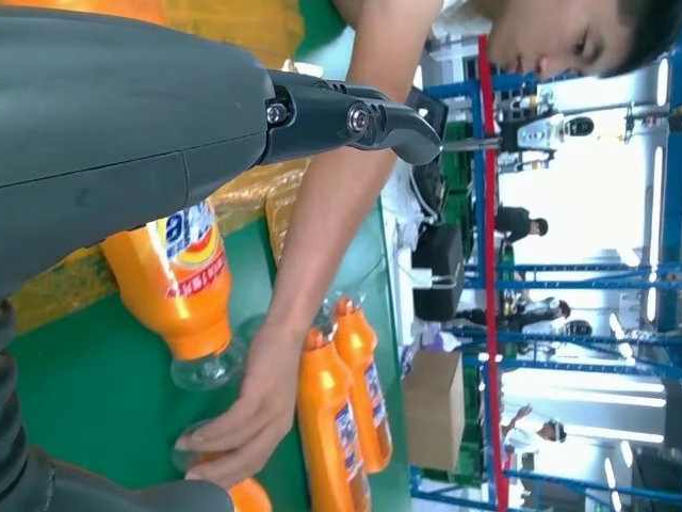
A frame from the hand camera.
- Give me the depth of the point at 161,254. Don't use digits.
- two hundred ninety-nine millimetres
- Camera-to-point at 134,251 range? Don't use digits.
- two hundred ninety-four millimetres
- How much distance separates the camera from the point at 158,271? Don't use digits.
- three hundred one millimetres
